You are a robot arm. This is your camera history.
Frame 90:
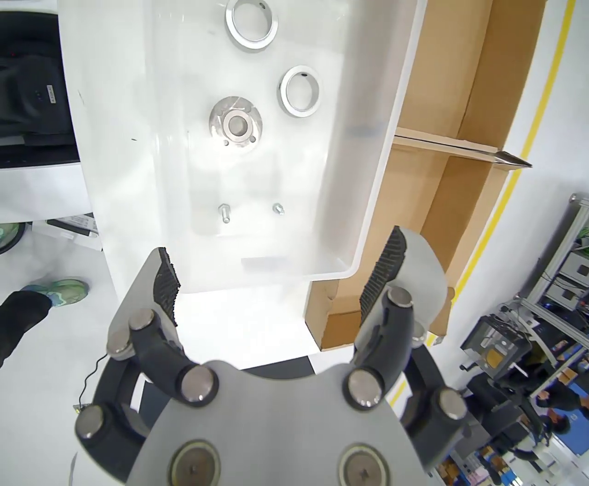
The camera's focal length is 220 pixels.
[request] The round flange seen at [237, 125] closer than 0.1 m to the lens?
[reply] No
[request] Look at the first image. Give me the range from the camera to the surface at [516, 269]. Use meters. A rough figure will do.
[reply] 1.99
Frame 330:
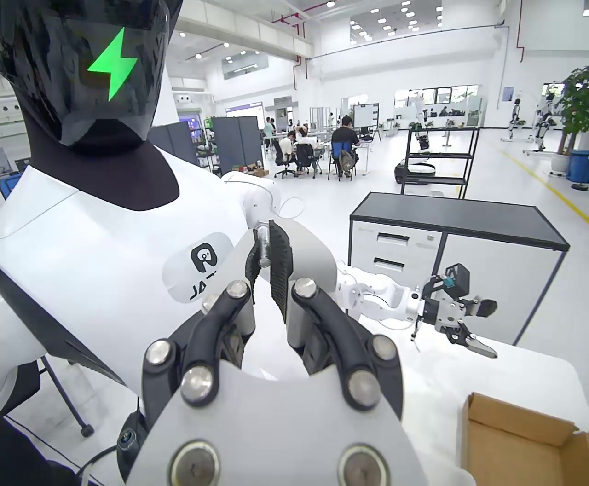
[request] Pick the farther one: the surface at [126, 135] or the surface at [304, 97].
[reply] surface at [304, 97]
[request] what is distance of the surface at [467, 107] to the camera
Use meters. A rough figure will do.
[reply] 4.98
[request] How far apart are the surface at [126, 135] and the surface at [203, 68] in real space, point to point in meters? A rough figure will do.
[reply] 7.49
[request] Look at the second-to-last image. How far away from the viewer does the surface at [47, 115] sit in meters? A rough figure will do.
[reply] 0.41
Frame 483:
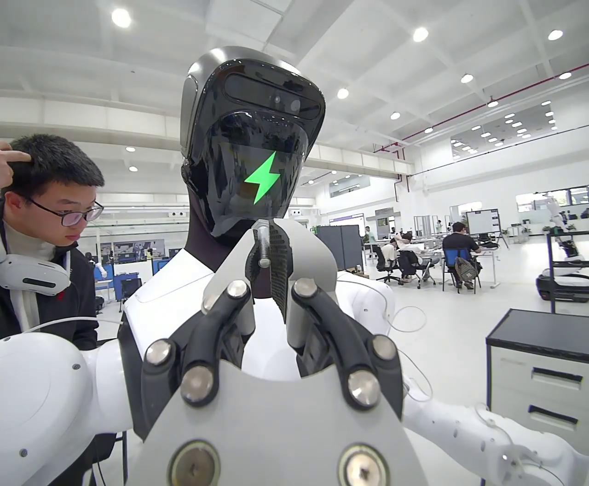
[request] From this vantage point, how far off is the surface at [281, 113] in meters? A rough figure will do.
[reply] 0.24
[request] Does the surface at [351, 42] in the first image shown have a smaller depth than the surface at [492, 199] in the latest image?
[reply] Yes
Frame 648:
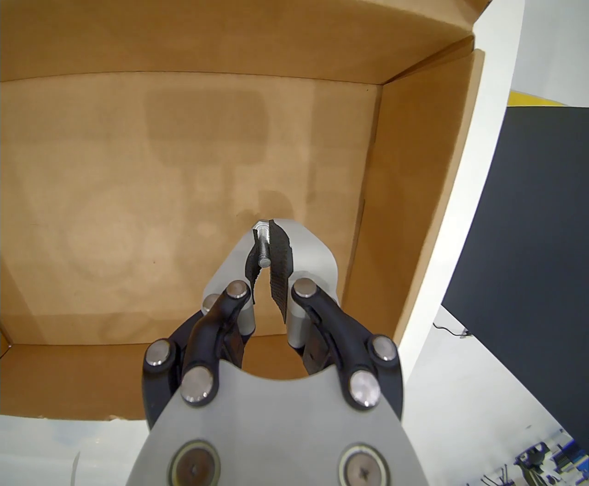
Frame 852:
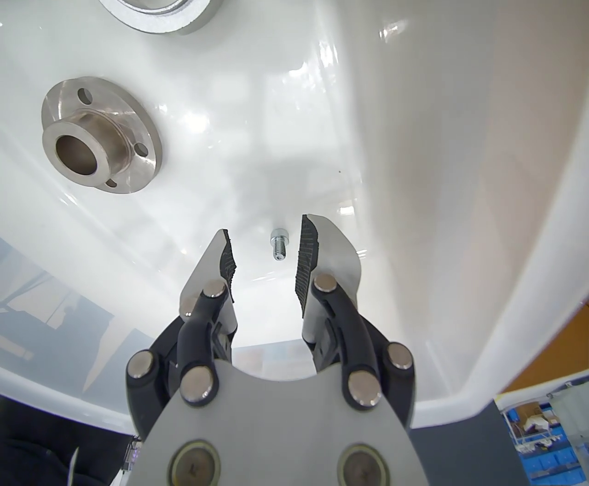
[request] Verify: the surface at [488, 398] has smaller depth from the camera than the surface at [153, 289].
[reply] Yes
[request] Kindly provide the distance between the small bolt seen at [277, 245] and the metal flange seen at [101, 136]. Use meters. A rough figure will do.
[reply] 0.10
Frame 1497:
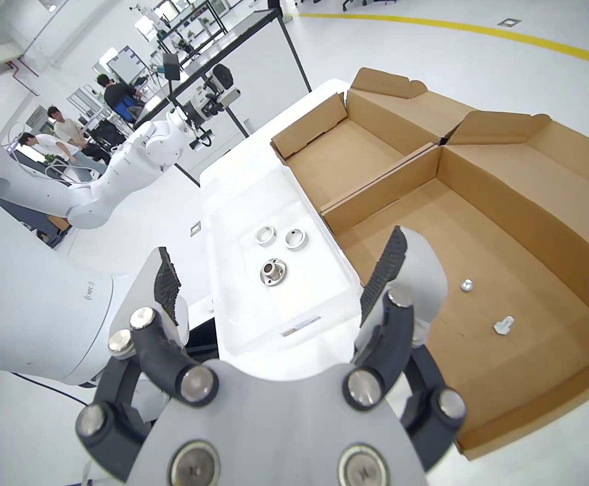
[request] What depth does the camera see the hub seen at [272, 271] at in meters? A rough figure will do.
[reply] 0.41
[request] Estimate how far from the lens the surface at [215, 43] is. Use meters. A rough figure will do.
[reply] 1.01
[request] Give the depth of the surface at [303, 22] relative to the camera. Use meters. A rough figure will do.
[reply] 3.56
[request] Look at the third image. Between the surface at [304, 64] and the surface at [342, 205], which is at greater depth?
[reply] surface at [342, 205]
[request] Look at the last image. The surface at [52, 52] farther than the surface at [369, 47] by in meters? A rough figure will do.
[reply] 1.69
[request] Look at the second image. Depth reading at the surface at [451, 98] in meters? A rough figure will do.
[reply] 5.10
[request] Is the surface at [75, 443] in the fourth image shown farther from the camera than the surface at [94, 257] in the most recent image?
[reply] No
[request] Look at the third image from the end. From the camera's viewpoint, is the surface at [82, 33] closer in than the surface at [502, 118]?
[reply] Yes
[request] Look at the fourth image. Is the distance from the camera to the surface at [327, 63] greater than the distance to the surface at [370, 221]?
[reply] No
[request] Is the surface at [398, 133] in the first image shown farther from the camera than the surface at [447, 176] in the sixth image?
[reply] No
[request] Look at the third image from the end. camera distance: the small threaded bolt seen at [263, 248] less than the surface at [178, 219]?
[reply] Yes
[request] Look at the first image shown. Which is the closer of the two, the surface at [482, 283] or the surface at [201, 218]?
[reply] surface at [201, 218]
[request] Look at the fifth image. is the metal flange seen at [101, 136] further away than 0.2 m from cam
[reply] No
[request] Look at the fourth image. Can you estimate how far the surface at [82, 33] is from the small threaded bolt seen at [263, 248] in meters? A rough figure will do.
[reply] 0.12
